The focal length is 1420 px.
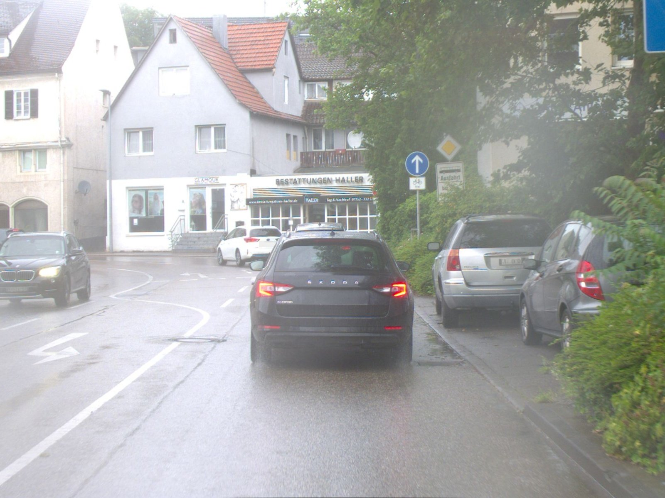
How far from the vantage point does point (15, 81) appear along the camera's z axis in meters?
73.8

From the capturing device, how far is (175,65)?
70.5 m

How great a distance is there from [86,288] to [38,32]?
158 feet

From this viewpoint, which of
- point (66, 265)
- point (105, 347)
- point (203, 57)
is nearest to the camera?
point (105, 347)

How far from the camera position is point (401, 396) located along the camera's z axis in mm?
12701

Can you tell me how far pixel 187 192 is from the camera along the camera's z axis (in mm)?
70198

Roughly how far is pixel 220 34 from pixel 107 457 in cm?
6487

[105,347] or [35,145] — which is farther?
[35,145]

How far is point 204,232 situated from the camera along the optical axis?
228 ft

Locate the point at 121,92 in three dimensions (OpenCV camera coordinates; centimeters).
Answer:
(-1154, -849, 7791)

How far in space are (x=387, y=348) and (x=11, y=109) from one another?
62.3 m

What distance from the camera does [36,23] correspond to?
75758mm

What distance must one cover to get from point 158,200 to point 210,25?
9388 millimetres

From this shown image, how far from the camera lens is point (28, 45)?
7487cm

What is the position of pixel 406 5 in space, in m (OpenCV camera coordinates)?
(1.00, -3.26, 19.10)

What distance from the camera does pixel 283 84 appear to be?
73.4 m

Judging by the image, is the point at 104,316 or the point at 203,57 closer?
the point at 104,316

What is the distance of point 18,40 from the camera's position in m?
74.6

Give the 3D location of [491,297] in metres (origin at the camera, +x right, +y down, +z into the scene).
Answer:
(2.31, 0.70, 20.64)

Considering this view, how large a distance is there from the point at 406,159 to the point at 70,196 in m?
33.3

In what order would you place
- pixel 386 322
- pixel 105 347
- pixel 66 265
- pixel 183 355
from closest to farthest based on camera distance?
pixel 386 322 → pixel 183 355 → pixel 105 347 → pixel 66 265

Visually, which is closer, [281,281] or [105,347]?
[281,281]

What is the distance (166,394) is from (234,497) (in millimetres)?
5081
